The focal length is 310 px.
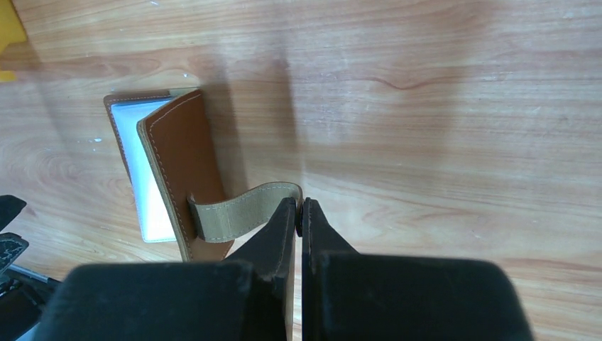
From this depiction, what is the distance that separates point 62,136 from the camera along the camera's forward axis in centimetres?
25.8

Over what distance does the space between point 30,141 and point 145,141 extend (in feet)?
0.780

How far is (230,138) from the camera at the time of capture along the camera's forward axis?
0.186 meters

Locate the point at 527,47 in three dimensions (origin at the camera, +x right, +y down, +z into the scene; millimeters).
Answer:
(85, -45, 111)

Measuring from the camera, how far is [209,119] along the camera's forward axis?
0.610 ft

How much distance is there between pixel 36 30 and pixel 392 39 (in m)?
0.245

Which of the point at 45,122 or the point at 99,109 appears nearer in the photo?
the point at 99,109

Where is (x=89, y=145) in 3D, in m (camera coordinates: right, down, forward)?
(-0.171, -0.019, 0.247)

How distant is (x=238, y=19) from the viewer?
15.1 centimetres

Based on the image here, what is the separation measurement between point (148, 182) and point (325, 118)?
0.400ft

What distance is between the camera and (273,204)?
144mm

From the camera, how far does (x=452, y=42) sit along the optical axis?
12.0 centimetres

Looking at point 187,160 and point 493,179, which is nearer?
point 493,179

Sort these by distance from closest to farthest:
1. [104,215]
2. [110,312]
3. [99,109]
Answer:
[110,312]
[99,109]
[104,215]

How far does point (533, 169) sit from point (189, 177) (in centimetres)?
16.1

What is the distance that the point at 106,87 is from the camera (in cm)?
21.1

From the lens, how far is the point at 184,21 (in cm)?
16.4

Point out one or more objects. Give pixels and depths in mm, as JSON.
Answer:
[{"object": "light wood-grain tabletop", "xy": [440, 106], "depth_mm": 132}, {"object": "small brown leather card holder", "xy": [177, 163], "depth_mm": 154}, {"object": "tan woven clasp strap", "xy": [234, 209], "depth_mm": 146}]
